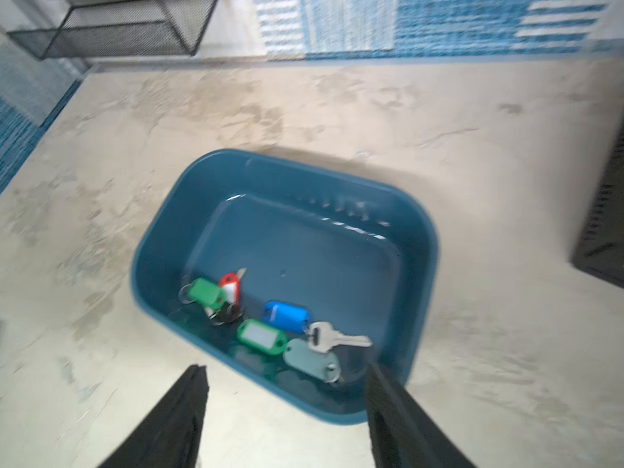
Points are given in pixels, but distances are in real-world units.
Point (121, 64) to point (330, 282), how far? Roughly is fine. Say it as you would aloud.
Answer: six hundred five millimetres
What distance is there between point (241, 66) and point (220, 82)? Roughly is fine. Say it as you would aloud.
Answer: forty-four millimetres
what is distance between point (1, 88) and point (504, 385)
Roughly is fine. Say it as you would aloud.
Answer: eight hundred seventeen millimetres
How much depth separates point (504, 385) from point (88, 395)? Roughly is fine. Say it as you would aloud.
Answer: thirty-eight millimetres
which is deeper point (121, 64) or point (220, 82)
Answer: point (121, 64)
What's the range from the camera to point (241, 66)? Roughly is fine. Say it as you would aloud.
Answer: four hundred twenty-five millimetres
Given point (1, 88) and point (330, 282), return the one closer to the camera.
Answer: point (330, 282)
